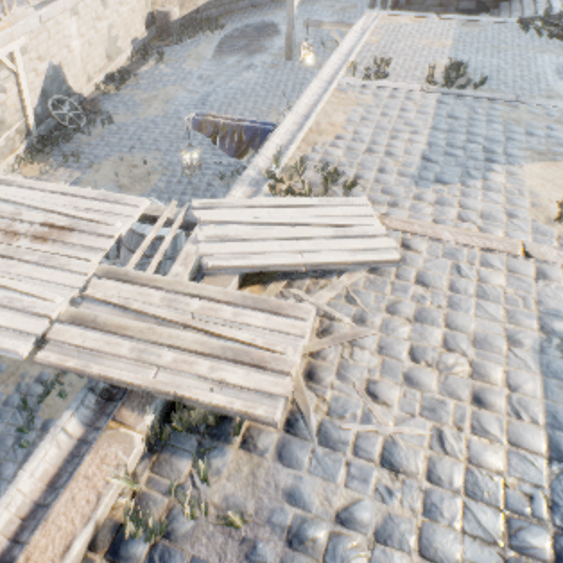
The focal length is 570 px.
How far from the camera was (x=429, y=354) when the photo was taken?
520 cm

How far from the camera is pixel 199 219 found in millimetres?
6056

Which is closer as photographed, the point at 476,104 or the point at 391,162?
the point at 391,162

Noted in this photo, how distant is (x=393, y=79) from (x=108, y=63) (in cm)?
1226

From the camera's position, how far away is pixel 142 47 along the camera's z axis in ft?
65.9

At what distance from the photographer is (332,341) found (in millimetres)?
5176

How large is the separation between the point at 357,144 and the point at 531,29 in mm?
6933

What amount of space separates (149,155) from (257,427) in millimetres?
11121

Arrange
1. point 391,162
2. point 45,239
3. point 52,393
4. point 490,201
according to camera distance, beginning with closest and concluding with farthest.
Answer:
point 45,239
point 490,201
point 391,162
point 52,393

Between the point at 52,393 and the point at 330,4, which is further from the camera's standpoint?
the point at 330,4

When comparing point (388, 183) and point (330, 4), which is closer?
point (388, 183)

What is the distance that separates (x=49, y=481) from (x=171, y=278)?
1.93 m

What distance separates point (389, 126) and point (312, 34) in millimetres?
15671

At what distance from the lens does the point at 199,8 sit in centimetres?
2342

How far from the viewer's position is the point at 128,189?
1302 cm

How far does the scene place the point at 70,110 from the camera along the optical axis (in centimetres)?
1596

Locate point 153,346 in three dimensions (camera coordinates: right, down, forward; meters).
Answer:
(-1.06, 0.50, 4.76)

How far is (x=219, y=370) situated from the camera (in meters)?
4.58

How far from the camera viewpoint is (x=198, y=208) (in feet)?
20.6

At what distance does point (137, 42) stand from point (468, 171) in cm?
1697

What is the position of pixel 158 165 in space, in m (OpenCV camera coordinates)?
(-3.09, -2.92, 13.87)

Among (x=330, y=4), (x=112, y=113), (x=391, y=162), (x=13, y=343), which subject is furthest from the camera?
(x=330, y=4)

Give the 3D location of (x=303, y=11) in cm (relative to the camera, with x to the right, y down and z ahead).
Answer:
(107, -1238, 2482)
